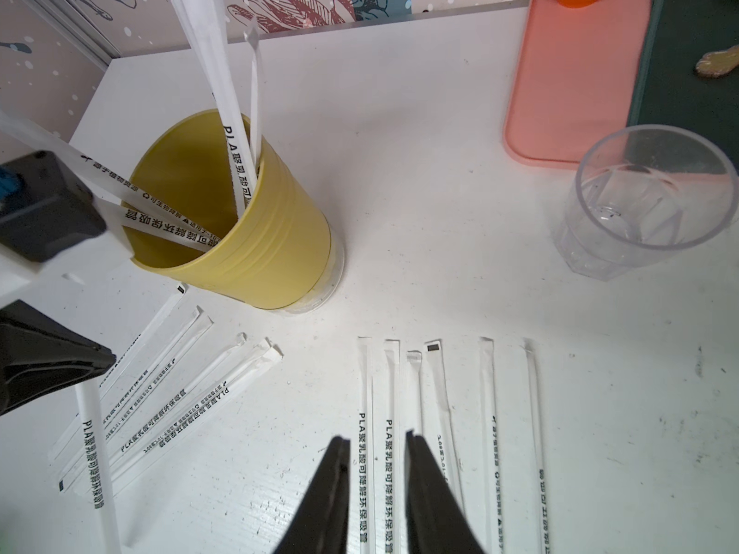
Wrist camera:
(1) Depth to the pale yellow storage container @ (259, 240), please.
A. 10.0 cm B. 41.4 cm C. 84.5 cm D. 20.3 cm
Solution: D.
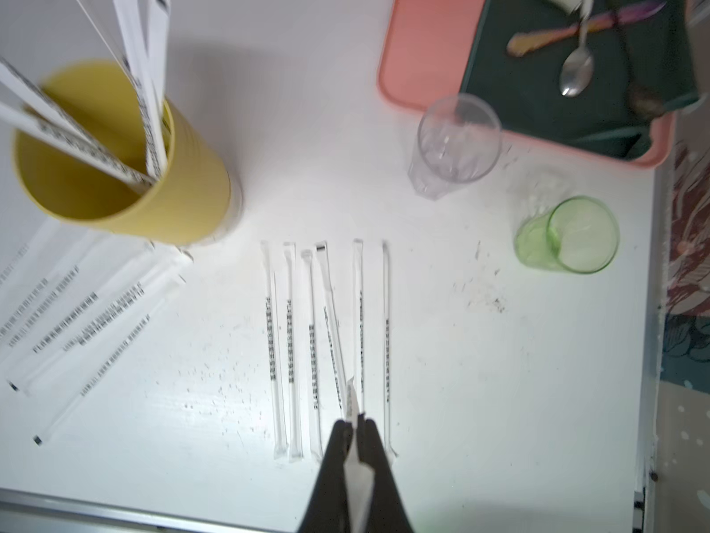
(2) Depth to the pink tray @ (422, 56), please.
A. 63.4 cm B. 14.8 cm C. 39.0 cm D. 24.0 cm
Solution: C.
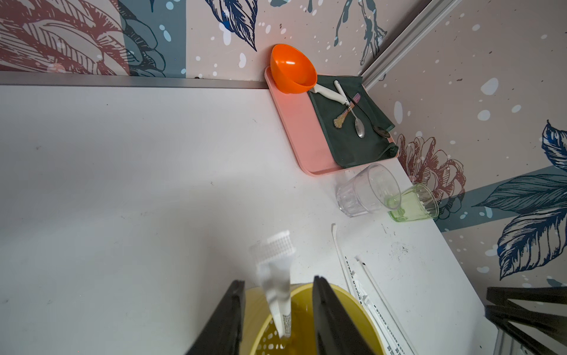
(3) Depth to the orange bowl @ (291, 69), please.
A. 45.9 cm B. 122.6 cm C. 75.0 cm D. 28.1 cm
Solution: A.
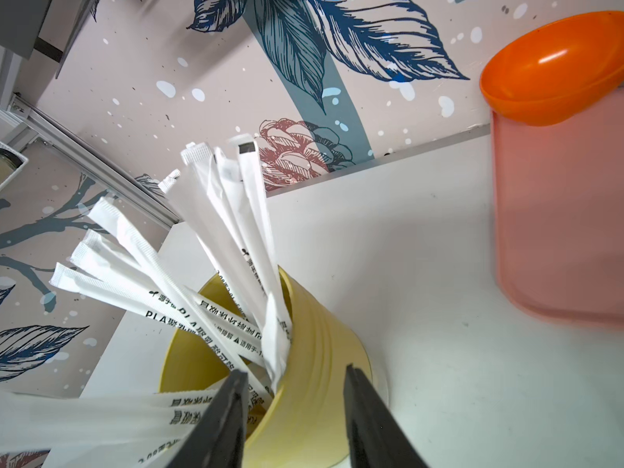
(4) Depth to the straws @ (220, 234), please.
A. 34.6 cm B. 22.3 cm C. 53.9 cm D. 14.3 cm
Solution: D.
